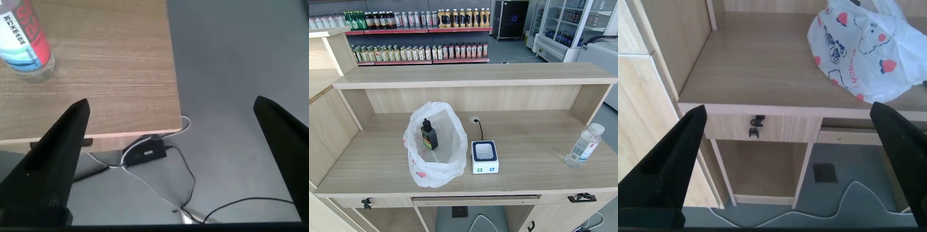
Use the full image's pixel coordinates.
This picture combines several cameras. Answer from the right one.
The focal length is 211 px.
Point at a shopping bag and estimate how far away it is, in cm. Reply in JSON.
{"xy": [871, 45], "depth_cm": 36.6}
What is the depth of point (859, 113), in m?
0.456
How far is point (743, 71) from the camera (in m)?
0.528
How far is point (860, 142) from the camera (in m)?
0.560
